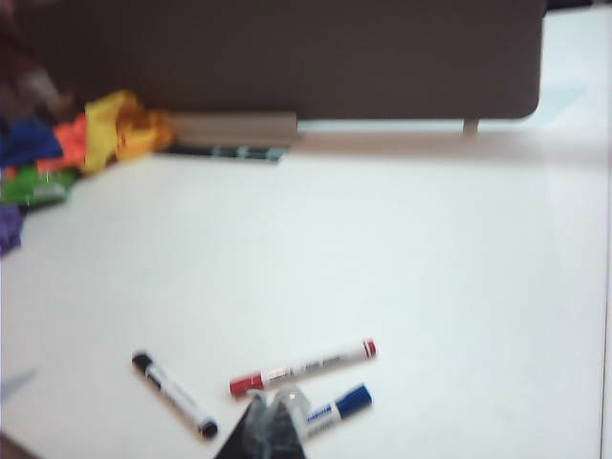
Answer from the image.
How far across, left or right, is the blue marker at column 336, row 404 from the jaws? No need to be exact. right by 0.03 meters
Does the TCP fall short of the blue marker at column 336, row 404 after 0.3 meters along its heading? no
